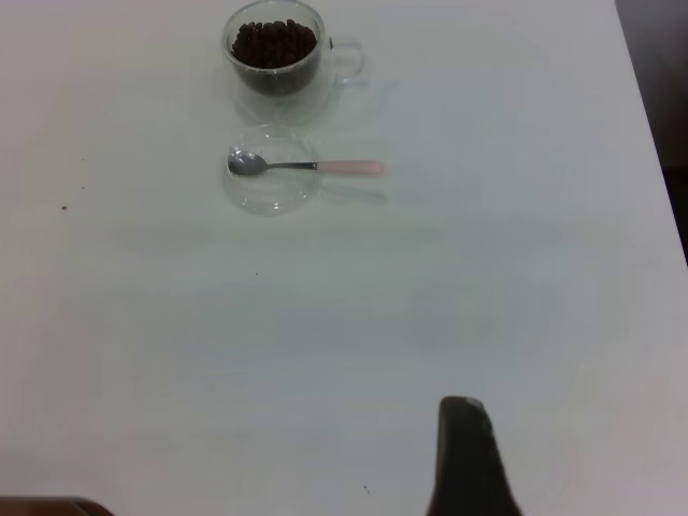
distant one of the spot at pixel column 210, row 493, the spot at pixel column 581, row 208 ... The spot at pixel column 581, row 208.
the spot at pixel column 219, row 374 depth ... 493 mm.
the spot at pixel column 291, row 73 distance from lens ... 544 mm.
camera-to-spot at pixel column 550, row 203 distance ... 551 mm.
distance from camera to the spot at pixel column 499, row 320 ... 502 mm.
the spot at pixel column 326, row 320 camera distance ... 510 mm.
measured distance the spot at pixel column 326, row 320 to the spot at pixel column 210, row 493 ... 150 mm.
